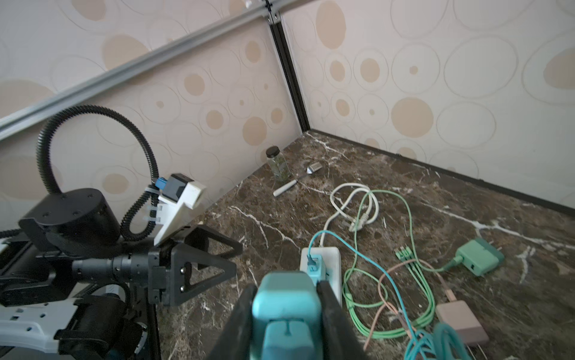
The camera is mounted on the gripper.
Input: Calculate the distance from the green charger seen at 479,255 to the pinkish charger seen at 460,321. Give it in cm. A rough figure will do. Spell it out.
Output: eleven centimetres
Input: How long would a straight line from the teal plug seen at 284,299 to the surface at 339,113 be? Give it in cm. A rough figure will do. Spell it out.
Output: seventy centimetres
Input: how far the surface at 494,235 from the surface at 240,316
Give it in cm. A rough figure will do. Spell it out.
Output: forty-eight centimetres
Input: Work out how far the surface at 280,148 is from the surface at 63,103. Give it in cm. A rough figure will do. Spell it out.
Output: sixty-four centimetres
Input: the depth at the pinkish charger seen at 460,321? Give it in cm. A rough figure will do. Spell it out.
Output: twenty-eight centimetres
